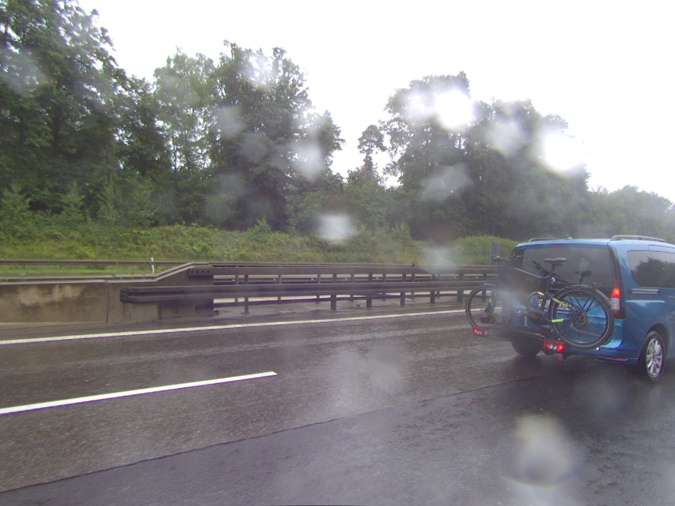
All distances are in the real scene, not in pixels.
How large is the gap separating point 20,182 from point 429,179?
4852 cm

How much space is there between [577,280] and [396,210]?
58.1m

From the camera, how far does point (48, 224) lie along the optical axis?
3059cm

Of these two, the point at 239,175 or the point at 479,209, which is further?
the point at 479,209

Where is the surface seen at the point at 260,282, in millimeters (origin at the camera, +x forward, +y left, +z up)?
(12542, 2340, -862)

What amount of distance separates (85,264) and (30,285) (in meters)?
22.7

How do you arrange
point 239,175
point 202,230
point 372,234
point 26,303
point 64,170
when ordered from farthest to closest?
point 239,175 → point 372,234 → point 64,170 → point 202,230 → point 26,303

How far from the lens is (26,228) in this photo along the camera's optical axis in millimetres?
29269

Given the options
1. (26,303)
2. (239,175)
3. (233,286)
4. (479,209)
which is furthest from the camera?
(479,209)

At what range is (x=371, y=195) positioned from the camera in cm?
6314

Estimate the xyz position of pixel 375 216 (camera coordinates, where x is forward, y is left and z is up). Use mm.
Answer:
(57107, -5136, 4779)

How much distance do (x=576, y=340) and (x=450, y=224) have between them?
58.2m

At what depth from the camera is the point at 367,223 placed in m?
56.4

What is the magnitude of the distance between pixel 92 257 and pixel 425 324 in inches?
1233

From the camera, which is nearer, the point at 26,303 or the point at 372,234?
the point at 26,303

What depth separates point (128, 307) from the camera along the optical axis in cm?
874

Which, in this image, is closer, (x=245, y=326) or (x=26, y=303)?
(x=26, y=303)

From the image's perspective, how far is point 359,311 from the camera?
1114 cm

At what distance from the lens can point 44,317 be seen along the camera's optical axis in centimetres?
790

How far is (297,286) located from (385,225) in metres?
38.9

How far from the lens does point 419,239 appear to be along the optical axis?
2159 inches

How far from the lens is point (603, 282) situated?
4.77 metres

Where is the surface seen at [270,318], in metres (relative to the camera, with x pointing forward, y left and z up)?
(9.77, 1.59, -1.49)
